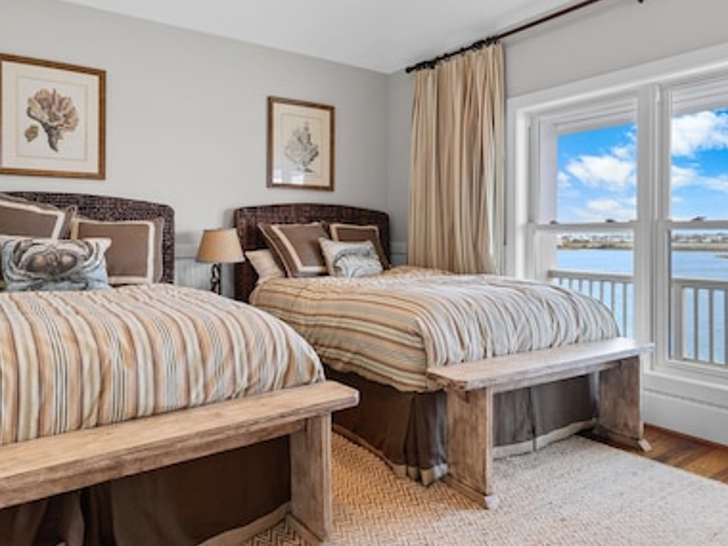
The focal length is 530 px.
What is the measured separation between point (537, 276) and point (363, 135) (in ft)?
6.14

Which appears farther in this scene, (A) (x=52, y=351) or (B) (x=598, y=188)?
(B) (x=598, y=188)

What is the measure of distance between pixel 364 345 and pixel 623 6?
2423 mm

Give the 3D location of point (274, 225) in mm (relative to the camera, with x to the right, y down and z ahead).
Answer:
(-667, -361, 3882)

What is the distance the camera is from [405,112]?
4.46 m

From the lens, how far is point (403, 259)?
4.59m

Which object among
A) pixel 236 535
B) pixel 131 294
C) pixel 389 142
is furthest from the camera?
pixel 389 142

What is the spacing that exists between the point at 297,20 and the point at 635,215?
2.63 m

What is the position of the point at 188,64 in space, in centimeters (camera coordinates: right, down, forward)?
(-122, -145, 354)

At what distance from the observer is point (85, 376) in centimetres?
136

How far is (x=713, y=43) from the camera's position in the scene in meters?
2.69

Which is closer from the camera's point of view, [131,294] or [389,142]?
[131,294]

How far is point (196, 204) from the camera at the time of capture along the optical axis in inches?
144

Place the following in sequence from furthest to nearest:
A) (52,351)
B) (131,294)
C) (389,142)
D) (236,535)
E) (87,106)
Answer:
(389,142)
(87,106)
(131,294)
(236,535)
(52,351)

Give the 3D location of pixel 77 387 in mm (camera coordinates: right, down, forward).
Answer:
(-742, 295, 1344)

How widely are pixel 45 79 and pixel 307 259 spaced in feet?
6.44

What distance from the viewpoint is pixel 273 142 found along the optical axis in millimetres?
3955

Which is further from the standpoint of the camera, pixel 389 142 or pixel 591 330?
pixel 389 142

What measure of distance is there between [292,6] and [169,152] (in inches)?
53.8

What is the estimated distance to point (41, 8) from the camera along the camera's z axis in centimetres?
299

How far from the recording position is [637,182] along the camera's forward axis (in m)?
3.12

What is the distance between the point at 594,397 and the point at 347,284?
1381 mm

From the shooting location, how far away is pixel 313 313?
278cm
